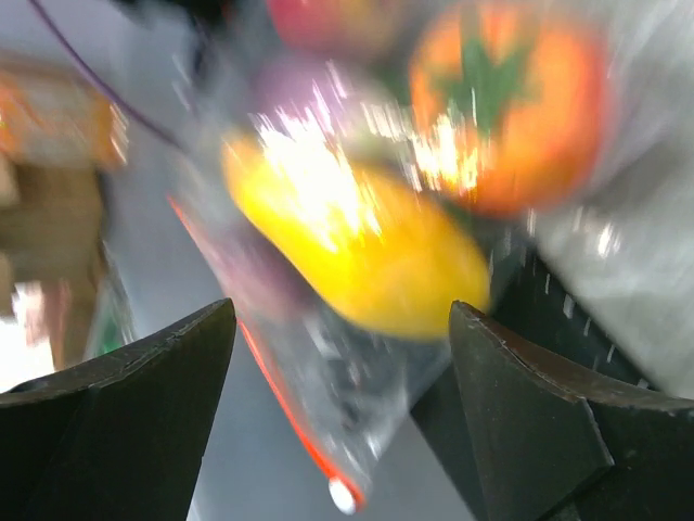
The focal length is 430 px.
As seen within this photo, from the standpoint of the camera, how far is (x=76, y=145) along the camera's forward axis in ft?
1.925

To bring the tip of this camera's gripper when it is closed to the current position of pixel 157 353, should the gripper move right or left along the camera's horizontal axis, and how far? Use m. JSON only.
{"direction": "left", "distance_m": 0.039}

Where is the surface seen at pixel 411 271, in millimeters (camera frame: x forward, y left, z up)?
(172, -23, -5)

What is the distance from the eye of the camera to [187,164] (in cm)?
46.3

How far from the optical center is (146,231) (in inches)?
22.42

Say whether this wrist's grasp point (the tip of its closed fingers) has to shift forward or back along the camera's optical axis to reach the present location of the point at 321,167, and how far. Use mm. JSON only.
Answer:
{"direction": "forward", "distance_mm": 28}

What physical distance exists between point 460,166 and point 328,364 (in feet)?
0.641

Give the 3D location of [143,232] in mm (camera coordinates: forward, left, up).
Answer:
(577, 288, 35)

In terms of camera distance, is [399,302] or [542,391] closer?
[542,391]

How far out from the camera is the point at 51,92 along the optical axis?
57.3cm

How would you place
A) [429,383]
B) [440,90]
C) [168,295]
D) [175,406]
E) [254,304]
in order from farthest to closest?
[168,295] > [254,304] > [429,383] > [440,90] > [175,406]

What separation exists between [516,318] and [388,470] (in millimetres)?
135

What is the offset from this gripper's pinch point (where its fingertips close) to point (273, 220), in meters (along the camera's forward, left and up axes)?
(0.037, 0.030, 0.035)

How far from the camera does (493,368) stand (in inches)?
3.94

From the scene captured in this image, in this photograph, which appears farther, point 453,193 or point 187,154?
point 187,154

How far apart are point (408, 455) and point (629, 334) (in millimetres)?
145

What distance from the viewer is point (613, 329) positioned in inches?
6.95

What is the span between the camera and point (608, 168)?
0.174 meters

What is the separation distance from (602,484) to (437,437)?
0.193 metres

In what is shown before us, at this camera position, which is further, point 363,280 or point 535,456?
point 363,280

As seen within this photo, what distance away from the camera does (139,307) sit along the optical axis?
61.0 centimetres

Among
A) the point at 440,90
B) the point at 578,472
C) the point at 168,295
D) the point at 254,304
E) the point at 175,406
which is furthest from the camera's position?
the point at 168,295

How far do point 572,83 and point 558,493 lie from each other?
119 millimetres

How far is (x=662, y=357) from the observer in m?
0.165

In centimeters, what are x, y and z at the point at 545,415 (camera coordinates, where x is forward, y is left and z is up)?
(7.3, -3.3, -2.7)

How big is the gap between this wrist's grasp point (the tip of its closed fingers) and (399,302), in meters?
0.036

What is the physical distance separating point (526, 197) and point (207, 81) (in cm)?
36.7
